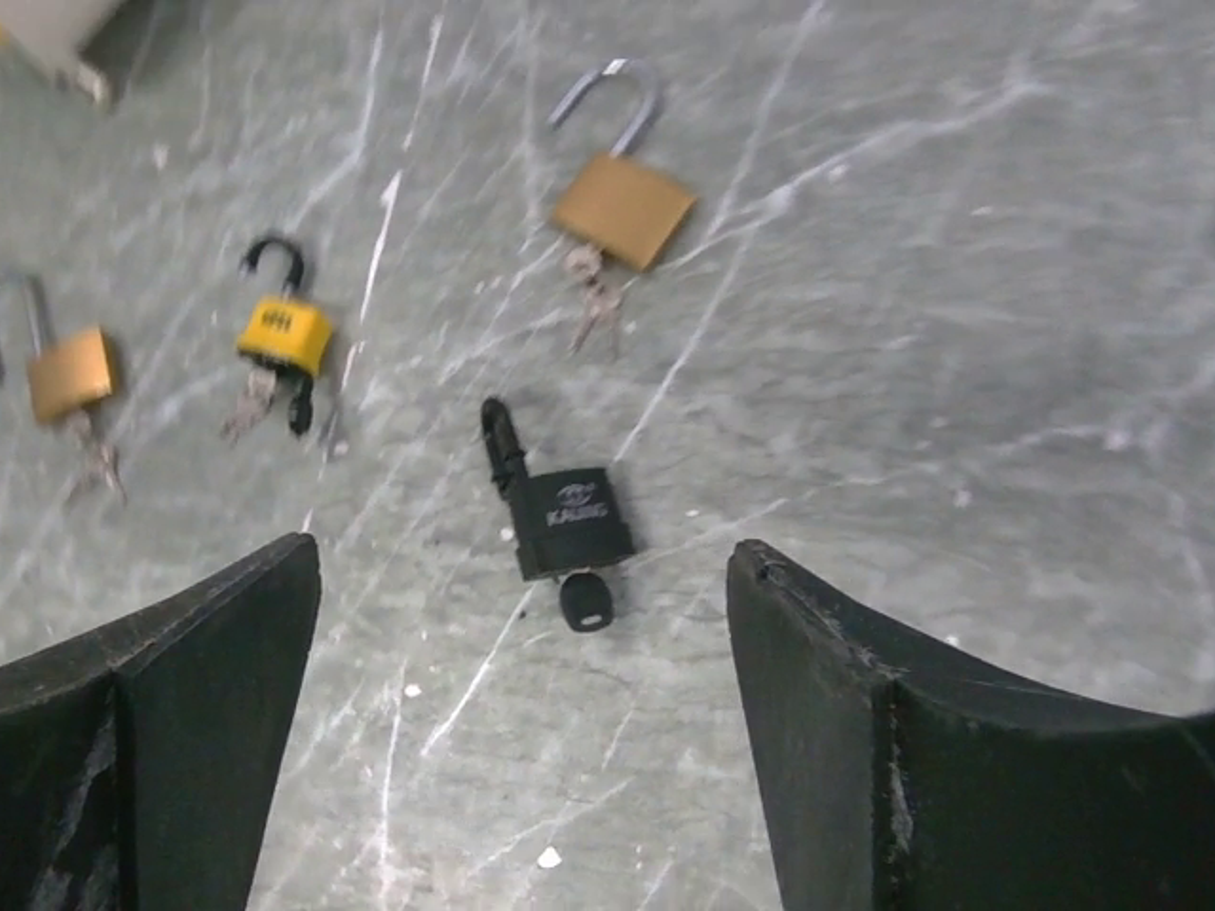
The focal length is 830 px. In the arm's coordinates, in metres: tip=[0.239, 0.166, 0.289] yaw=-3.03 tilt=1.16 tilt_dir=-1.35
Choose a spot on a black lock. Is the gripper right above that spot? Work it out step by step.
Black lock: at (572, 532)
Going straight down, the gripper lands at: (687, 638)
Offset right in the picture ≈ -0.049 m
Offset up in the picture ≈ 0.049 m
Picture right, in the arm's axes = (cos(yaw), sin(yaw)) = (cos(-3.03), sin(-3.03)) = (-0.994, -0.111)
Picture up, in the arm's axes = (-sin(yaw), cos(yaw)) = (0.111, -0.994)
Move = offset right · picture right + offset up · picture up = -0.049 · (-0.994, -0.111) + 0.049 · (0.111, -0.994) = (0.054, -0.043) m
Target = tip + move = (0.239, 0.166) + (0.054, -0.043) = (0.293, 0.123) m
Length of the move = √(0.054² + (-0.043)²) = 0.069 m
Lined up (within 0.02 m)? 0.069 ≥ 0.02, so no
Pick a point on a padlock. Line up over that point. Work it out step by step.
Padlock: at (621, 209)
Going straight down, the gripper lands at: (687, 638)
Offset right in the picture ≈ -0.025 m
Offset up in the picture ≈ 0.230 m
Picture right, in the arm's axes = (cos(yaw), sin(yaw)) = (cos(-3.03), sin(-3.03)) = (-0.994, -0.111)
Picture up, in the arm's axes = (-sin(yaw), cos(yaw)) = (0.111, -0.994)
Move = offset right · picture right + offset up · picture up = -0.025 · (-0.994, -0.111) + 0.230 · (0.111, -0.994) = (0.050, -0.226) m
Target = tip + move = (0.239, 0.166) + (0.050, -0.226) = (0.289, -0.060) m
Length of the move = √(0.050² + (-0.226)²) = 0.231 m
Lined up already (within 0.02 m)? 0.231 ≥ 0.02, so no
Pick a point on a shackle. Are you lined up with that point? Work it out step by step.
Shackle: at (633, 67)
Going straight down, the gripper lands at: (687, 638)
Offset right in the picture ≈ -0.018 m
Offset up in the picture ≈ 0.334 m
Picture right, in the arm's axes = (cos(yaw), sin(yaw)) = (cos(-3.03), sin(-3.03)) = (-0.994, -0.111)
Picture up, in the arm's axes = (-sin(yaw), cos(yaw)) = (0.111, -0.994)
Move = offset right · picture right + offset up · picture up = -0.018 · (-0.994, -0.111) + 0.334 · (0.111, -0.994) = (0.055, -0.330) m
Target = tip + move = (0.239, 0.166) + (0.055, -0.330) = (0.294, -0.164) m
Length of the move = √(0.055² + (-0.330)²) = 0.335 m
Lined up (within 0.02 m)? 0.335 ≥ 0.02, so no
